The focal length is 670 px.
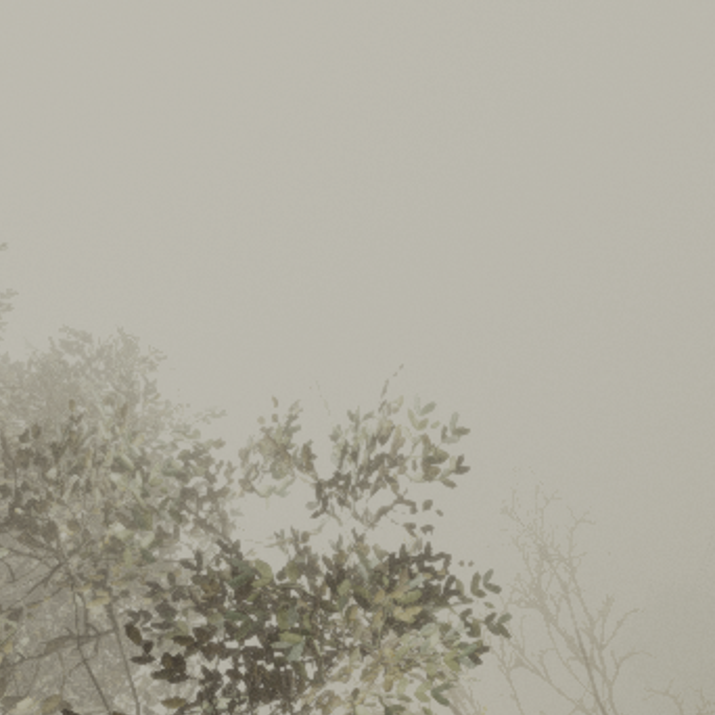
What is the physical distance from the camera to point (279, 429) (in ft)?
18.5

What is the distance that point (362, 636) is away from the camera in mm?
4254

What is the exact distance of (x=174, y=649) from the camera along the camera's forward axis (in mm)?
8950

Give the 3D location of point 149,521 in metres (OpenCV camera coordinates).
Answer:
(-1.39, 1.13, 4.38)

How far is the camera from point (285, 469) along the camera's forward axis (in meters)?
5.14

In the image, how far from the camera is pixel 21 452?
4857mm

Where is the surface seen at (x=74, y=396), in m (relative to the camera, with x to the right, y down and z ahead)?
(-3.76, 0.62, 9.05)

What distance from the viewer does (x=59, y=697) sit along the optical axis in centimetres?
499

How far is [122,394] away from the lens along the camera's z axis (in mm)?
8635

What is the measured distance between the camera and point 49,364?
10.5 metres
